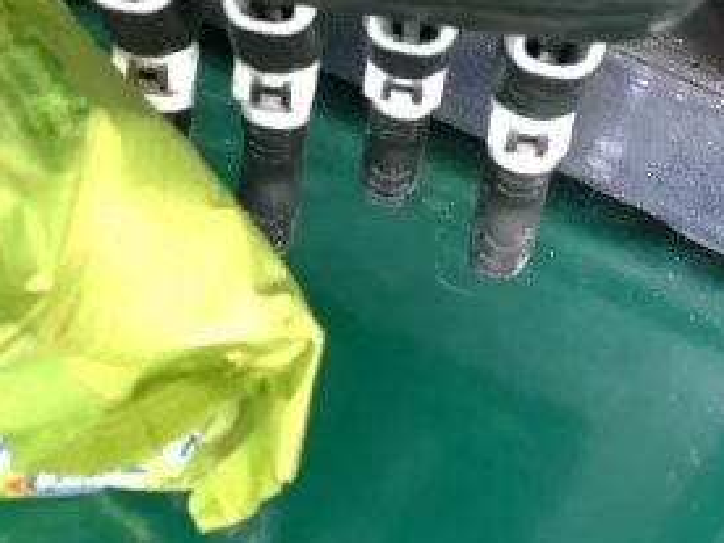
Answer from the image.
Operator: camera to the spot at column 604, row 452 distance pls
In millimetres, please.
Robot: Close to 158 mm.
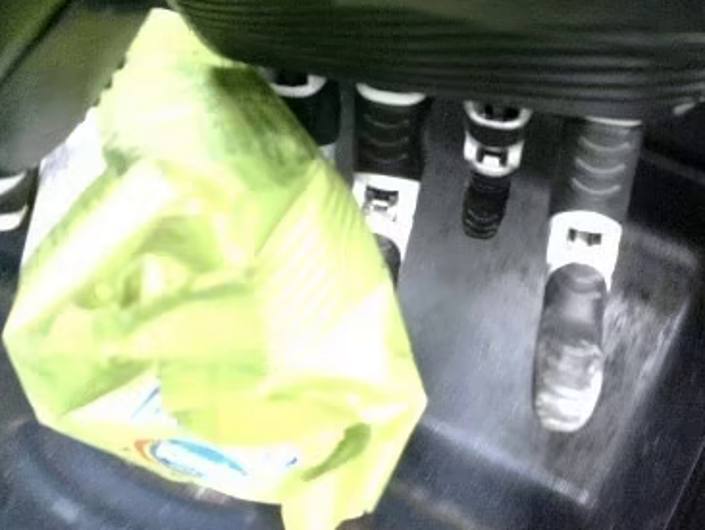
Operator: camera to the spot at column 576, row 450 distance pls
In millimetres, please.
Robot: Close to 303 mm.
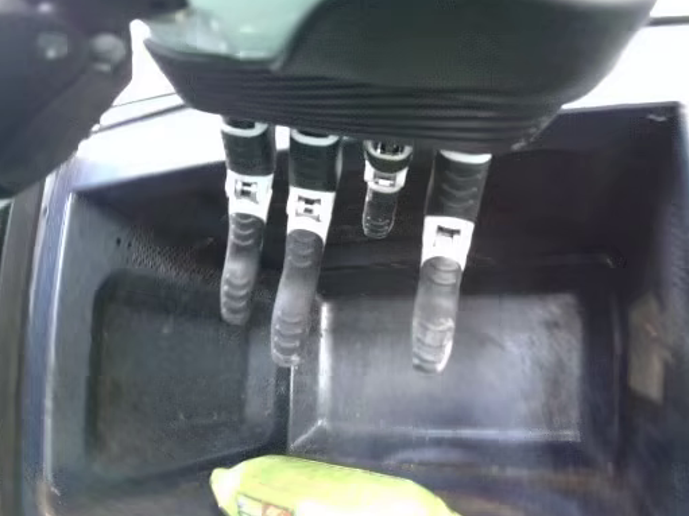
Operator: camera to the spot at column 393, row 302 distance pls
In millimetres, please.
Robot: Close to 455 mm.
